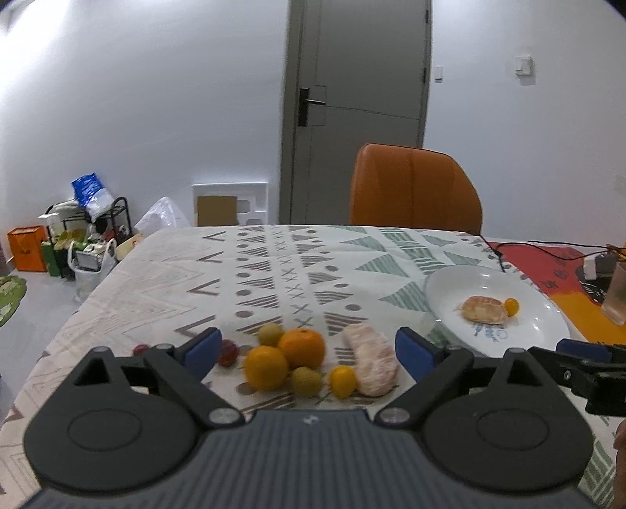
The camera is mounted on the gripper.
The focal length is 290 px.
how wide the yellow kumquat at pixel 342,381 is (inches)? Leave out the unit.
0.9
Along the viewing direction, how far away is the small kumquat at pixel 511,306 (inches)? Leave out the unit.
12.4
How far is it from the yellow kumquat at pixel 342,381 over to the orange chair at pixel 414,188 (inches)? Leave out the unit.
30.0
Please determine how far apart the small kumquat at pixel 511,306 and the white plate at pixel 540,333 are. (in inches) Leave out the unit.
2.2
